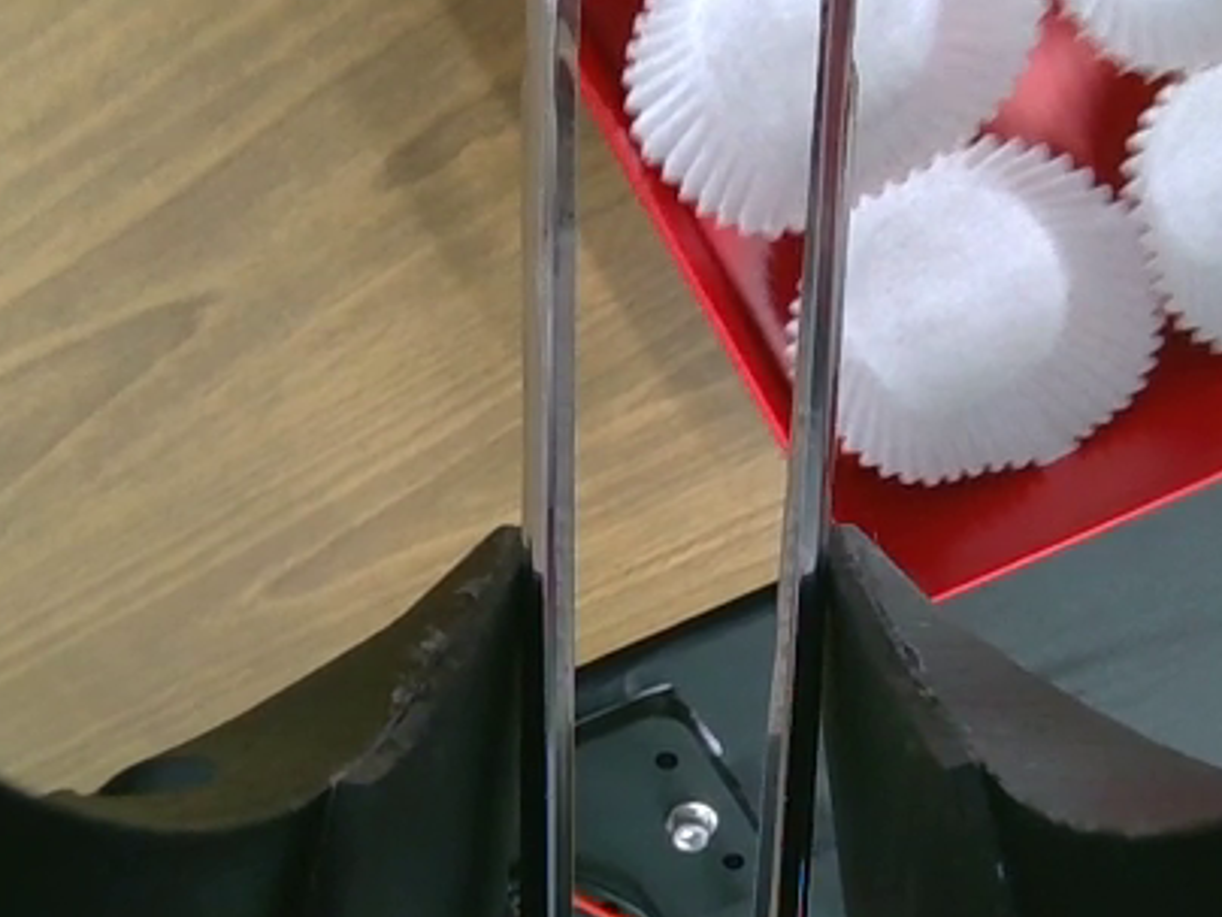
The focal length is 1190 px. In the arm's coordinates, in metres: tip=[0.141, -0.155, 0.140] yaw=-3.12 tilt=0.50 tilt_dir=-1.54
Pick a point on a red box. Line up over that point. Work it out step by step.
Red box: at (1211, 416)
Going straight down, the gripper lands at: (681, 271)
Error right in the image ~ 0.111 m
Error up in the image ~ -0.020 m
Image right, in the arm's axes = (cos(yaw), sin(yaw)) = (cos(-3.12), sin(-3.12)) = (-1.000, -0.022)
Image up, in the arm's axes = (-sin(yaw), cos(yaw)) = (0.022, -1.000)
Move = error right * image right + error up * image up = 0.111 * (-1.000, -0.022) + (-0.020) * (0.022, -1.000) = (-0.111, 0.018) m
Target = tip + move = (0.141, -0.155) + (-0.111, 0.018) = (0.030, -0.137) m
Length of the move = sqrt((-0.111)**2 + 0.018**2) = 0.112 m
Lined up before moving (within 0.02 m)? 0.112 >= 0.02, so no
